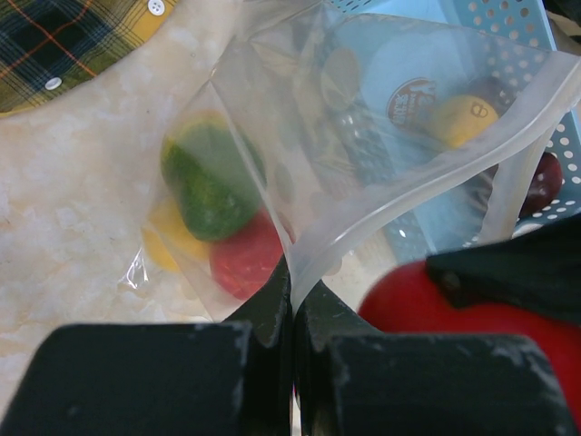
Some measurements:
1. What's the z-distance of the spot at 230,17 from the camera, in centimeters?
Around 31.6 cm
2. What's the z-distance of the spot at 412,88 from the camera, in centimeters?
Around 36.5 cm
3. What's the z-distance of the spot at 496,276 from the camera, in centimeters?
Around 10.6 cm
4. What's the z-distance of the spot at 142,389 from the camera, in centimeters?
Around 3.1 cm
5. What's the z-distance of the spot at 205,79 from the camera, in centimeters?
Around 31.3 cm
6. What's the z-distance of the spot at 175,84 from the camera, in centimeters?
Around 30.5 cm
